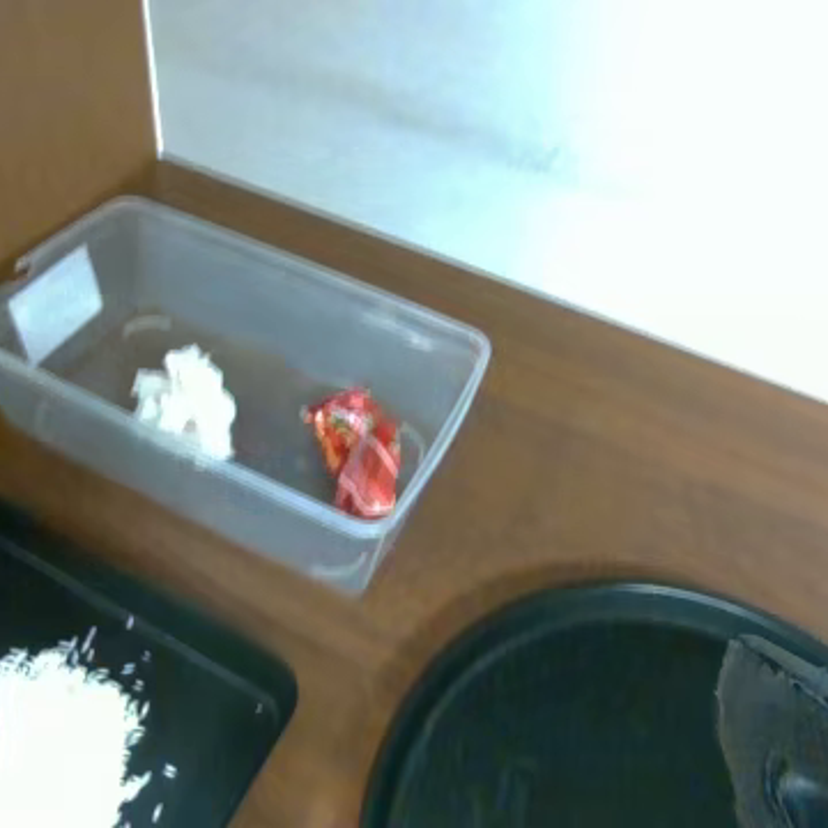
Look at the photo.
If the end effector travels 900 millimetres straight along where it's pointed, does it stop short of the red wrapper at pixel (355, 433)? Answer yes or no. no
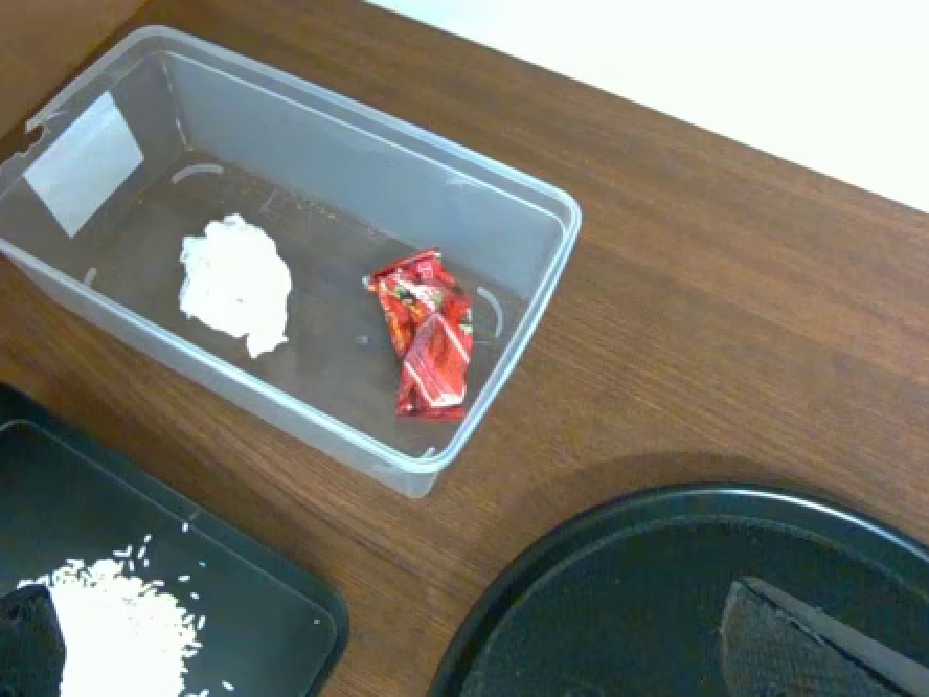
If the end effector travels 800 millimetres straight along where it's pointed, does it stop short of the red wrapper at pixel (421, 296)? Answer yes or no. no
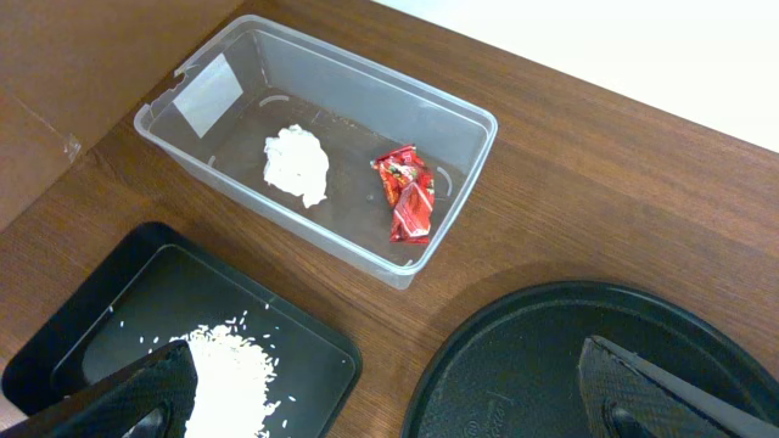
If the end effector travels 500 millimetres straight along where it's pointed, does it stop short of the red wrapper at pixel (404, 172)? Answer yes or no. no
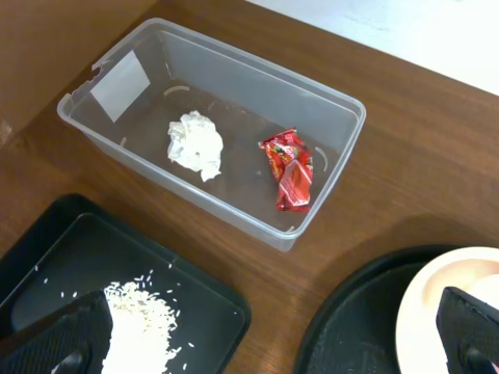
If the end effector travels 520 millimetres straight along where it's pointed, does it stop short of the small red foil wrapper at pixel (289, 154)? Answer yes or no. no
